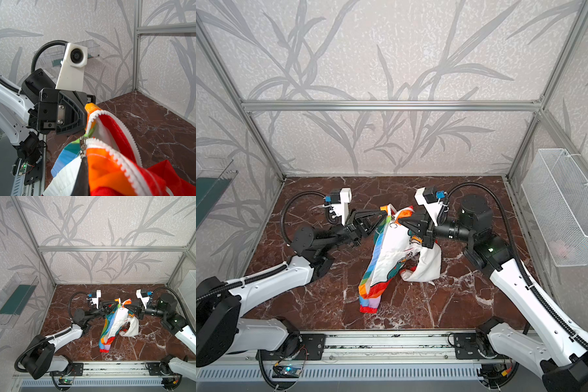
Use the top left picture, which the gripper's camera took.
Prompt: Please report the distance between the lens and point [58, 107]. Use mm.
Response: about 166 mm

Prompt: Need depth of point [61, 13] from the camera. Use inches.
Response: about 22.3 in

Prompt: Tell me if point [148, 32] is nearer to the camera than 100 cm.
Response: yes

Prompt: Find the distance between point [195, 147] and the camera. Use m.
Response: about 0.479 m

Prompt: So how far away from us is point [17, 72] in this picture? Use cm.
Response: about 59.6 cm

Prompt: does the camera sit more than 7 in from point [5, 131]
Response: yes

